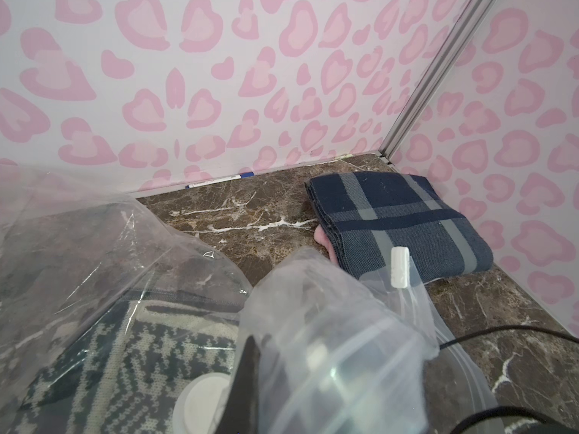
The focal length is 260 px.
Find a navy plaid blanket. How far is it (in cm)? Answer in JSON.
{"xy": [377, 211], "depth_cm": 43.4}
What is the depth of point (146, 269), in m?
0.350
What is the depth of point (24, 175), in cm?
35.2
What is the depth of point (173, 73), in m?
0.360
